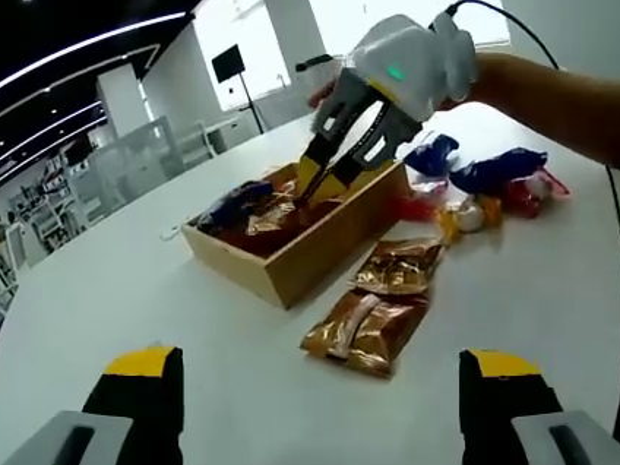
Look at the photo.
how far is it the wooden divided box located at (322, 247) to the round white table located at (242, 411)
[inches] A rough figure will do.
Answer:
about 6in
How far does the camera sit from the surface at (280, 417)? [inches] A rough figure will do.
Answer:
about 6in
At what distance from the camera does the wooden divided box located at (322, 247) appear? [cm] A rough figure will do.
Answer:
about 26cm
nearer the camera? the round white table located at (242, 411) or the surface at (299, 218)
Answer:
the round white table located at (242, 411)
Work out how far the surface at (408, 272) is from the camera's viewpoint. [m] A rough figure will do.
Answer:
about 0.22m
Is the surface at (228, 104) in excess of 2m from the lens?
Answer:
yes
